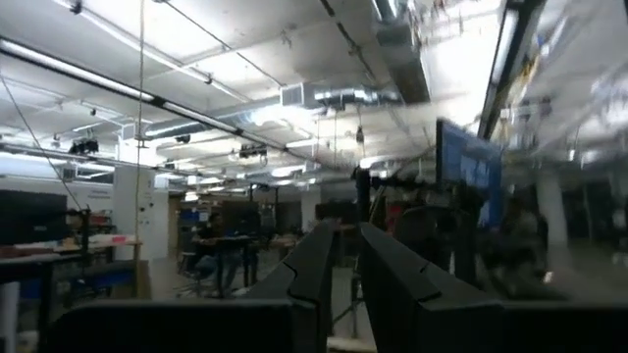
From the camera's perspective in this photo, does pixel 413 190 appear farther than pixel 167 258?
No

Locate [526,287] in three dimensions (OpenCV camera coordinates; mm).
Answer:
(695, 360, 1044)

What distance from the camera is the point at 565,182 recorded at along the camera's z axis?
444.2 cm

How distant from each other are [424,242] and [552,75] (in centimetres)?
419.5

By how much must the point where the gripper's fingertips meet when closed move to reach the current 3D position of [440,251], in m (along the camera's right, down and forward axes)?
(0.176, 0.090, 0.368)

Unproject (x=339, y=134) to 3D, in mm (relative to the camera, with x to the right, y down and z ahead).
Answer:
(388, -782, 5588)

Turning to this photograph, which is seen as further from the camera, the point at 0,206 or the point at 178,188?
the point at 178,188

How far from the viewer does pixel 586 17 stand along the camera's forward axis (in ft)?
9.218

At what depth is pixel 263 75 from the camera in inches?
149.10

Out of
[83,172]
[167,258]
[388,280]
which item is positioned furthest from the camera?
[167,258]

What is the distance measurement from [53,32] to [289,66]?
222.9 cm

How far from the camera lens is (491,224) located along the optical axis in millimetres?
1288

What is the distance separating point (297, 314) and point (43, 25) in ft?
12.752

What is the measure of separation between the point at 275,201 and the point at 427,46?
3590 millimetres

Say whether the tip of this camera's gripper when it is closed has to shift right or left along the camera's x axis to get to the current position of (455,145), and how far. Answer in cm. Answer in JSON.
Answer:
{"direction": "right", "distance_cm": 45.5}

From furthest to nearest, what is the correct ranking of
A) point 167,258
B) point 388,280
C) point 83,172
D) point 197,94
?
point 167,258 > point 83,172 > point 197,94 > point 388,280

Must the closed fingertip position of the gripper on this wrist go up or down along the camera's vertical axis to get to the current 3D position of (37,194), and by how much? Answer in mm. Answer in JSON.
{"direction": "down", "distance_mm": 109}

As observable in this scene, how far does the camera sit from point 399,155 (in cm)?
545.3

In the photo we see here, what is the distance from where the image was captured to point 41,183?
180.54 inches

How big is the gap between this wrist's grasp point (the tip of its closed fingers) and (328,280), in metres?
0.038

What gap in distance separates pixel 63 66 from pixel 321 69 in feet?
8.469

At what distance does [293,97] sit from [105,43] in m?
2.073

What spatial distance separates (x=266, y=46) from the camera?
10.746 ft

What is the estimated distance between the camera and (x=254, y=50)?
3.328 meters

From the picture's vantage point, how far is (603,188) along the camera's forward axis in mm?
4275

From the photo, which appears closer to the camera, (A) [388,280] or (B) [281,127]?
(A) [388,280]

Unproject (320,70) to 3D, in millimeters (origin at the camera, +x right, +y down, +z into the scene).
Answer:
(41, -1289, 3746)
